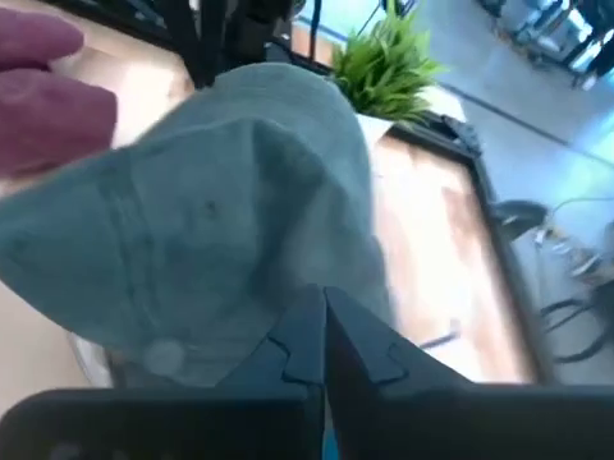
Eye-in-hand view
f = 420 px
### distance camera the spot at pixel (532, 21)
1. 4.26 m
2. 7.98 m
1

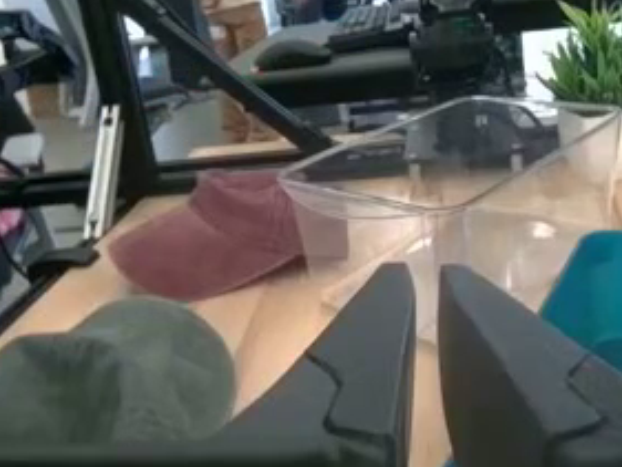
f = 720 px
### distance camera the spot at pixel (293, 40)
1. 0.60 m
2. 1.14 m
2

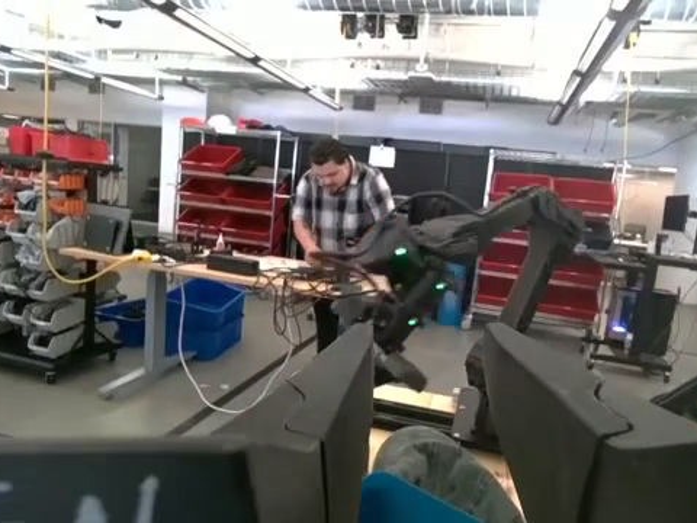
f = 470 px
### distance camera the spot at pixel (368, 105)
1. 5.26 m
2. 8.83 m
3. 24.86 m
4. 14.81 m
1

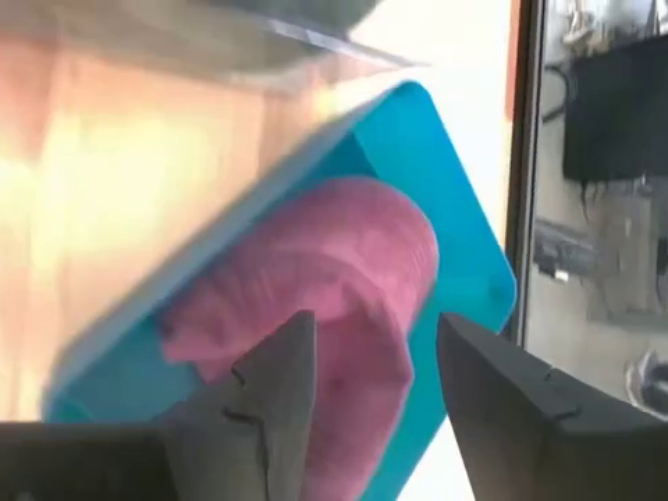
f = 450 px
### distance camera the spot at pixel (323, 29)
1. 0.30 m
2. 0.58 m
1

